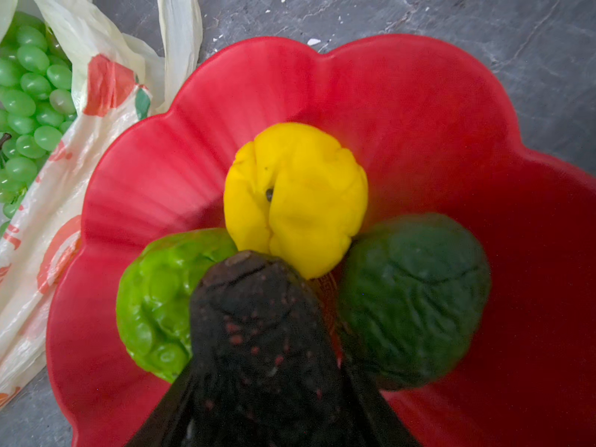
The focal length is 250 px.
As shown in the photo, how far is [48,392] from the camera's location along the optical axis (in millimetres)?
186

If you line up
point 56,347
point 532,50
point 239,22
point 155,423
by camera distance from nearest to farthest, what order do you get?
point 155,423 → point 56,347 → point 532,50 → point 239,22

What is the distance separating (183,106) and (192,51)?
7.9cm

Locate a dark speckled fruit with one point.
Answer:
[260, 348]

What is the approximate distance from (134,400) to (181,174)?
12.6 cm

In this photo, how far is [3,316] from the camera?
136 mm

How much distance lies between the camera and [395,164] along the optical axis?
0.139 metres

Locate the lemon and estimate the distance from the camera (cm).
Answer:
(295, 197), 9.1 cm

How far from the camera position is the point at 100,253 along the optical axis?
0.139 meters

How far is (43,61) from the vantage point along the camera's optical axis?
0.610ft

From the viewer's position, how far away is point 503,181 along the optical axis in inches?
4.18

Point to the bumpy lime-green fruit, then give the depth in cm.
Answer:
[156, 302], 9.7 cm

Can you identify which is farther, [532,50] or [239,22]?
[239,22]

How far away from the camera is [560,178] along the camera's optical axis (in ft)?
0.308

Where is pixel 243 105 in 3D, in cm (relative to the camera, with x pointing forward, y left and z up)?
(14.9, 3.4, 6.6)

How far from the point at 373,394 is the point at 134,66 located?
209 millimetres

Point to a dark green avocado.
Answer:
[414, 302]

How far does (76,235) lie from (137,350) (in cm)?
9.1

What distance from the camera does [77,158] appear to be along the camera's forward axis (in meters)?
0.130

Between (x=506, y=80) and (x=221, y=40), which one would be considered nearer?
(x=506, y=80)

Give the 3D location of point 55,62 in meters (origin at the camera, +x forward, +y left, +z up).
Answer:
(0.195, 0.204, 0.127)
